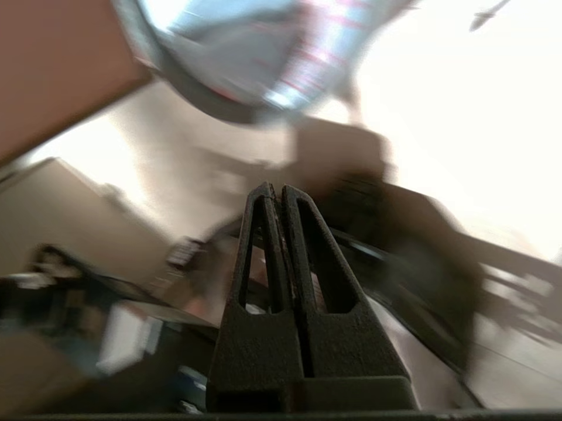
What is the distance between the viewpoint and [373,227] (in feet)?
2.067

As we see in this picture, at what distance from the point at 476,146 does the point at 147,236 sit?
1082 millimetres

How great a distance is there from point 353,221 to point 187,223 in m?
0.695

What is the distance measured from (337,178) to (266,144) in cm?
16.1

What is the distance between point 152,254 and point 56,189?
17.44 inches

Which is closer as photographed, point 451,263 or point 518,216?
point 518,216

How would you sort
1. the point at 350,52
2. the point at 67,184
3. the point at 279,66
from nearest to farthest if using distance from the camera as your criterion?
the point at 350,52 → the point at 279,66 → the point at 67,184

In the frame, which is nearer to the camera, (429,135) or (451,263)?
(429,135)

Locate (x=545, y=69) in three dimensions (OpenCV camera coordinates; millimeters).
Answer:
(298, -159, 450)

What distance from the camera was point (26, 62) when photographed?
0.600 m

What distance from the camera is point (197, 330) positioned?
46.6 cm

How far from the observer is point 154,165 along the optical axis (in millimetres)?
1062

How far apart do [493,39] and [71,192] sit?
1.361 metres

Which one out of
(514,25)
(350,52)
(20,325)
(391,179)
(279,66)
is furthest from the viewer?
(391,179)

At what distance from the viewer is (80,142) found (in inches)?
49.27

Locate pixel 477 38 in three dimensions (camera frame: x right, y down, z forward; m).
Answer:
(0.232, -0.204, 0.466)

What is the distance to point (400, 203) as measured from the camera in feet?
2.223

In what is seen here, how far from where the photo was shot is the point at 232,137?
813 millimetres

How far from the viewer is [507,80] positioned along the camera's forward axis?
1.561 feet

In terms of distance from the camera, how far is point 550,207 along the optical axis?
0.545 metres

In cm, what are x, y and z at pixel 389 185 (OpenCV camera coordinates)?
(18.4, -4.2, 66.7)

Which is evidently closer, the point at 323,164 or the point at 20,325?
the point at 20,325

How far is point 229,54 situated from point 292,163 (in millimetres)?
407
